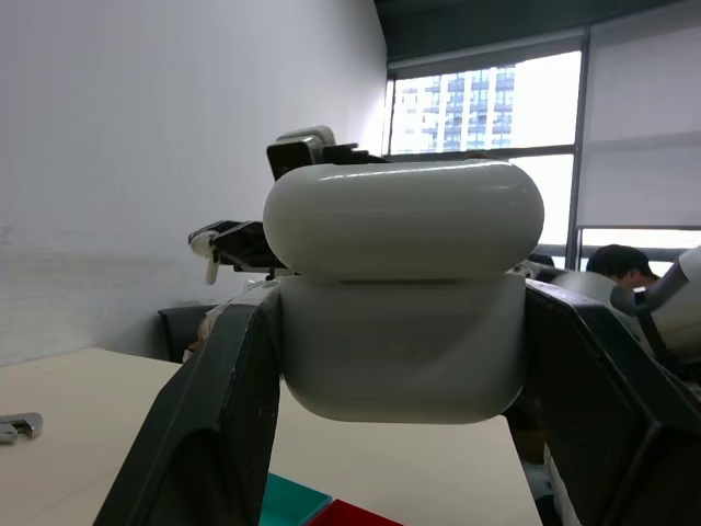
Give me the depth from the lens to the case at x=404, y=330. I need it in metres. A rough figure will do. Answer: 0.09 m.
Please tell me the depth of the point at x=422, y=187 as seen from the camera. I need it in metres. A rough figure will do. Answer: 0.08 m.
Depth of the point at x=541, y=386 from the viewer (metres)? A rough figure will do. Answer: 0.08 m.
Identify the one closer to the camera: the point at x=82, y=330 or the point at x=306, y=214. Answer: The point at x=306, y=214.
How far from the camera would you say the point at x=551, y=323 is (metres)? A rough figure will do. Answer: 0.08 m.
